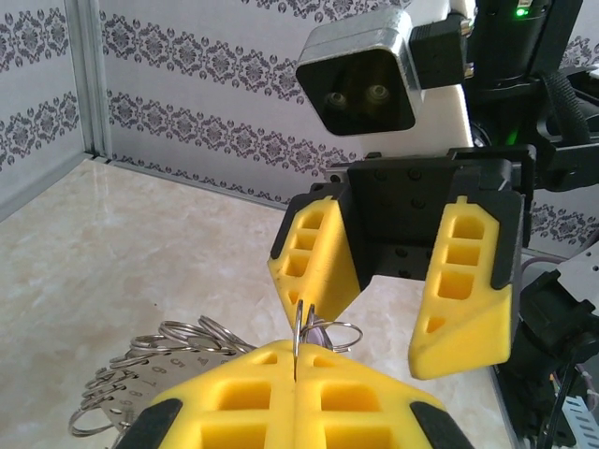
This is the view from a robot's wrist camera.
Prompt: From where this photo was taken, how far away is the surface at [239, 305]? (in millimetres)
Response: 490

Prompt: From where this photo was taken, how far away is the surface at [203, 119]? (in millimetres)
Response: 703

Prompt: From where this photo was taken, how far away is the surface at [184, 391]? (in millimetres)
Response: 68

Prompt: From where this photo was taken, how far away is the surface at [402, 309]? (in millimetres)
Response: 547

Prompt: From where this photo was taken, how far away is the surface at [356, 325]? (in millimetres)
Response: 503

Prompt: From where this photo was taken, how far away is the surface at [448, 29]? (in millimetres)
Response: 124

